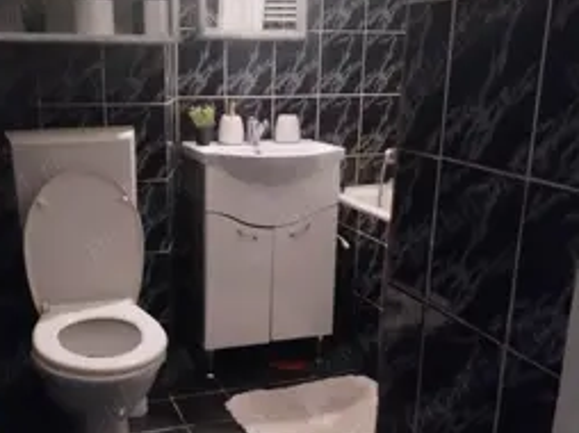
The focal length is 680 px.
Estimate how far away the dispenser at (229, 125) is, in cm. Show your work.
Edges: (231, 100), (231, 145)
Physical size ≈ 17.3 cm
Size in pixels = 145 - 100 = 45 px
Distance from the camera = focal length * physical size / size in pixels = 680 * 17.3 / 45 = 261.4 cm
